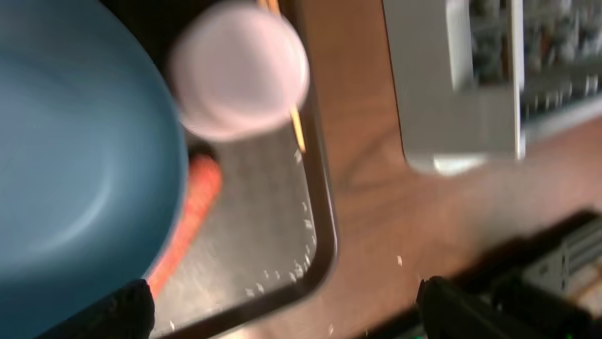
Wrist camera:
Report the distance the whitish-pink cup lies ahead of the fingertips along the gripper's heading. Use meters. Answer: 0.084
In the wrist camera image, what side-to-side and up-down translation aligns the tool tip with the whitish-pink cup, in meters? Use signs: + is right and down. Answer: [-0.019, -0.053]
